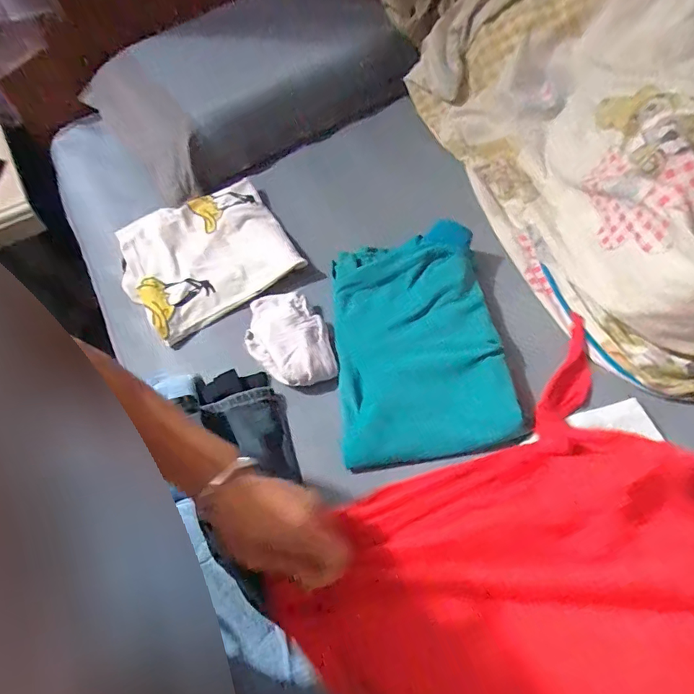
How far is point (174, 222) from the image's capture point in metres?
0.733

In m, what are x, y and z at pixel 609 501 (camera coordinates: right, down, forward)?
(0.234, 0.137, 0.410)

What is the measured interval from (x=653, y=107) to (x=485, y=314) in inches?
12.88

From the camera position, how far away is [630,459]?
17.07 inches

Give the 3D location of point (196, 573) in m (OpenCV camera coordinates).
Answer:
(-0.149, 0.224, 0.454)

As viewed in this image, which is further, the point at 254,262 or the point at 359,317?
the point at 254,262

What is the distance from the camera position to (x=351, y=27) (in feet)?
2.907

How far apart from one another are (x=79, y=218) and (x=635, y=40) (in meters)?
1.124

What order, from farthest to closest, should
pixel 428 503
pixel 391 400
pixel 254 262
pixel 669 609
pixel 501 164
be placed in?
pixel 501 164 → pixel 254 262 → pixel 391 400 → pixel 428 503 → pixel 669 609

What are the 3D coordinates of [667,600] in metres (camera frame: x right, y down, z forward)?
(0.234, 0.185, 0.335)

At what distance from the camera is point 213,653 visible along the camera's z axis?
0.432m

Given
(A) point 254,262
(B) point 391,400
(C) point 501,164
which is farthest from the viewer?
(C) point 501,164

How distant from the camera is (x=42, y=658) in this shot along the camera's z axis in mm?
409

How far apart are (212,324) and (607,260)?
0.542 metres

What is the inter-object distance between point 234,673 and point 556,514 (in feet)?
1.086

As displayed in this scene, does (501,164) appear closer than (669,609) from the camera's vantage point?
No

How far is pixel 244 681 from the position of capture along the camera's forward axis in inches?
16.73

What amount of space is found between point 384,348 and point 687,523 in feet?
1.148

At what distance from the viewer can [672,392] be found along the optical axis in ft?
1.831

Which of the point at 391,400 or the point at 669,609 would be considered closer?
the point at 669,609

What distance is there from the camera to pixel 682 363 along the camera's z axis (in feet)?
1.804

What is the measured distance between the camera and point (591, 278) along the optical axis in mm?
620

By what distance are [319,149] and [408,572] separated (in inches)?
30.46
